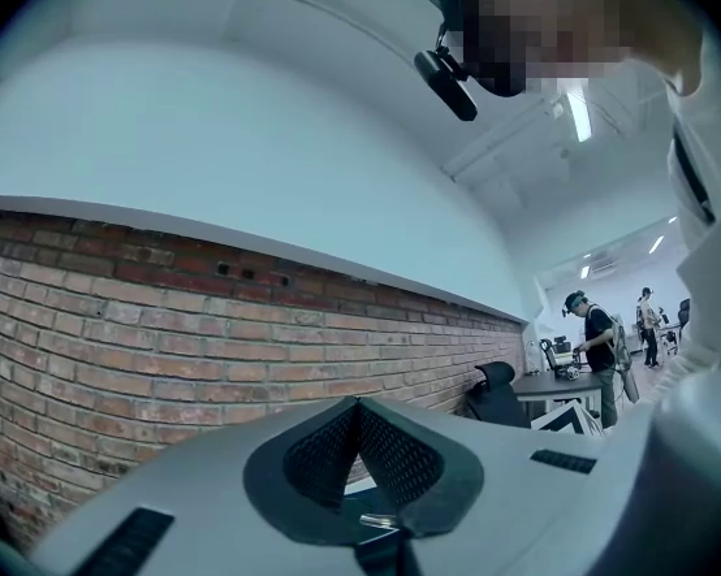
(1) How far is the spot at pixel (290, 332) from me, looking through this camera (m)? Leave out the unit.
Solution: 0.596
(2) Which would the camera see as farther away: the spot at pixel (375, 353) or the spot at pixel (260, 234)?
Solution: spot at pixel (375, 353)
(3) Compute the norm of the vector from the spot at pixel (453, 164) to the spot at pixel (406, 129). [m] Leave out the unit.
Solution: 0.593
